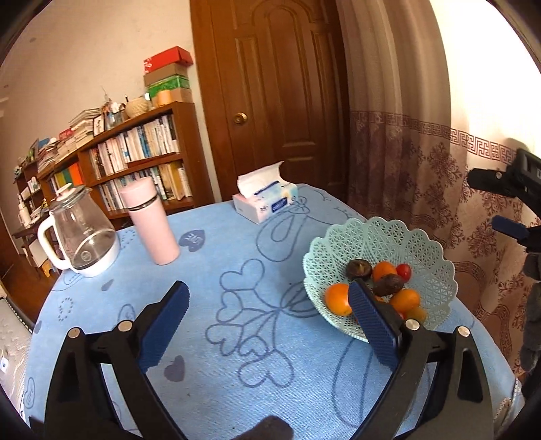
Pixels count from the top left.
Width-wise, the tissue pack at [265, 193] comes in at 132 mm.
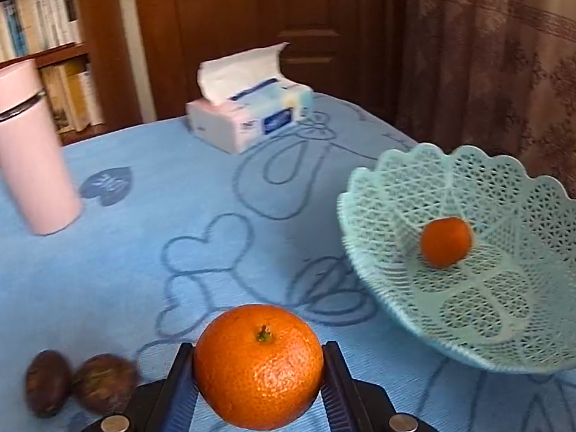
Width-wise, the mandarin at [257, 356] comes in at 37 mm.
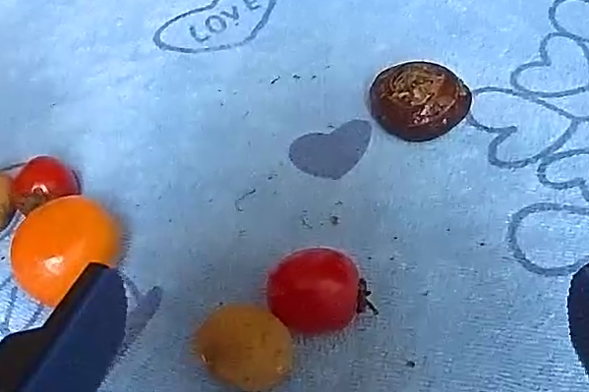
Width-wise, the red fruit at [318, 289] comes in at 29 mm.
